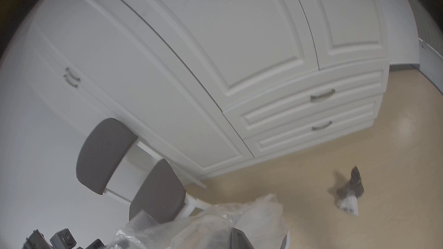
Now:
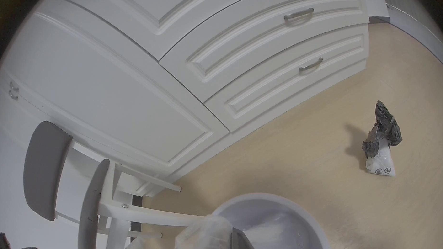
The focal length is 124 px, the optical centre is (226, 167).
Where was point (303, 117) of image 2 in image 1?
[307, 158]
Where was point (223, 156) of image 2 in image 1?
[245, 171]
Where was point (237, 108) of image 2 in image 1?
[263, 145]
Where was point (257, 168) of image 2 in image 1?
[267, 187]
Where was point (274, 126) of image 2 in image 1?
[286, 159]
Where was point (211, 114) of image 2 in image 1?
[245, 146]
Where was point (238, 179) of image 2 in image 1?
[252, 191]
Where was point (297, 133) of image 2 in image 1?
[300, 169]
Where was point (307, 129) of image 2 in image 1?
[307, 169]
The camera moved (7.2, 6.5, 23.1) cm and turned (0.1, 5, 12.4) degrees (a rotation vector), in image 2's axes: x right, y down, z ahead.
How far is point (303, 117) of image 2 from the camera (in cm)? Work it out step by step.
In image 1: (307, 158)
Lens distortion: too large to triangulate
Depth by eye ≈ 43.8 cm
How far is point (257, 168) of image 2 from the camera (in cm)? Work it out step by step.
In image 1: (267, 187)
Lens distortion: small
Without the rotation = (267, 187) rotated by (-0.1, -5, -12.4) degrees = (259, 179)
Shift in y = 179 - 168 = 11 px
Pixels from centre = 179 - 167 = 12 px
Depth = (focal length × move down - pixels from centre × move ahead) / shift = (124 × 6.5 - 12 × 23.1) / 11 = (806 - 277.2) / 11 = 528.8 / 11 = 48.1 cm
